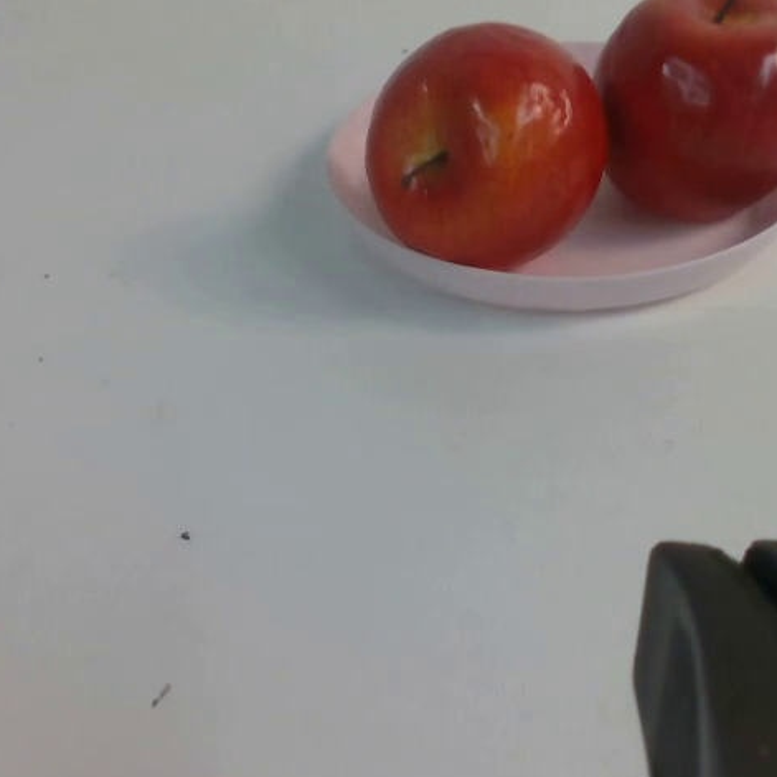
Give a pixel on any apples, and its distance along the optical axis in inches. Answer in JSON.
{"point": [489, 144], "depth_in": 12.0}
